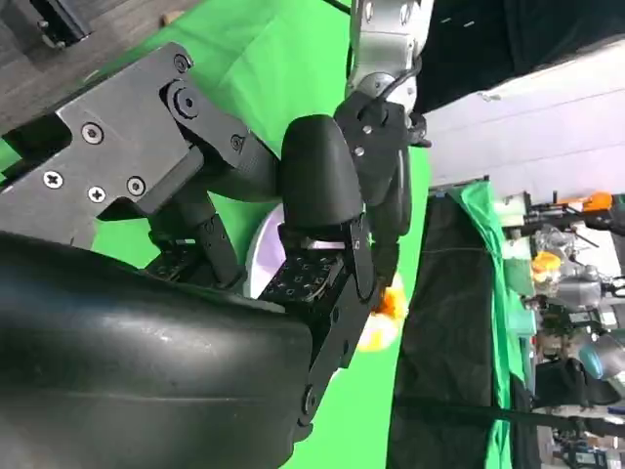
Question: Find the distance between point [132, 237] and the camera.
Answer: 276 mm

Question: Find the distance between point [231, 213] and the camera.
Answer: 356 mm

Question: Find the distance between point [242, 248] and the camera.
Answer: 362 mm

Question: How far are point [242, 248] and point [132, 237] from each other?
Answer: 108 mm

